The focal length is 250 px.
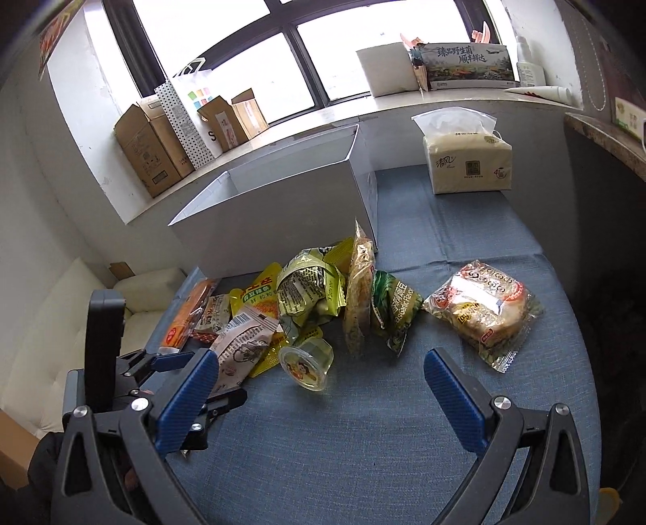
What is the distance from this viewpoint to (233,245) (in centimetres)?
32.8

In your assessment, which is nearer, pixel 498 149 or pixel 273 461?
pixel 273 461

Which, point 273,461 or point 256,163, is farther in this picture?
point 256,163

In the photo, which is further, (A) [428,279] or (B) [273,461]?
(A) [428,279]

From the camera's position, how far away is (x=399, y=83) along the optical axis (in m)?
0.569

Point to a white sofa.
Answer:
(48, 343)

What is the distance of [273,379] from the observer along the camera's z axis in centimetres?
22.0

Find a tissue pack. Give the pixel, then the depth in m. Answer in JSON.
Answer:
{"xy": [464, 158], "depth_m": 0.278}

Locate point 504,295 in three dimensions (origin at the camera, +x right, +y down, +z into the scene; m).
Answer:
(0.155, 0.013, 0.165)

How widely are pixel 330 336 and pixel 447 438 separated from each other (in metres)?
0.141

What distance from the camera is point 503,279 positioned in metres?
0.177

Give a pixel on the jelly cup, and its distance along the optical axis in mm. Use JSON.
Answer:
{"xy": [308, 363], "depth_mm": 183}

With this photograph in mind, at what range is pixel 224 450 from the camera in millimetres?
177

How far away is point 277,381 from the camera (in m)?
0.218

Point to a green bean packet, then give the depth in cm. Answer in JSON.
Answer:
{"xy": [393, 311], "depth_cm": 18.7}

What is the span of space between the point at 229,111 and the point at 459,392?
3.129 ft

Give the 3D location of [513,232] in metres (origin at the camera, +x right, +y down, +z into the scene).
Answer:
(0.237, -0.058, 0.230)

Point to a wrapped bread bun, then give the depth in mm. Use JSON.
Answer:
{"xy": [484, 311], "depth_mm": 165}

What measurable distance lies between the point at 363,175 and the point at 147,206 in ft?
2.695

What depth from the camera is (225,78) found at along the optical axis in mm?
783

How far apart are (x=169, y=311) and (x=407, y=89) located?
0.878 meters

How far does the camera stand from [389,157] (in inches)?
17.32
